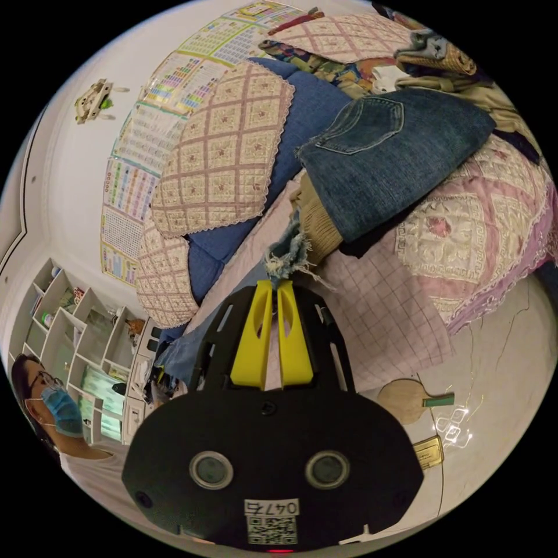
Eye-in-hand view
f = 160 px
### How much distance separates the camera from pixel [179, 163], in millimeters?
742 mm from the camera.

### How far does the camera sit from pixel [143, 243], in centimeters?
Approximately 113.2 cm.

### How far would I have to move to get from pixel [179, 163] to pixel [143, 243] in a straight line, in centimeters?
My estimate is 81.9 cm.

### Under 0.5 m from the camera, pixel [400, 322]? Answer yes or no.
yes

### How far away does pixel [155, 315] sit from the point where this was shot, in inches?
Close to 63.4 in.

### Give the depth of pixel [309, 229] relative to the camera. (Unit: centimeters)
Looks like 36.5 cm.

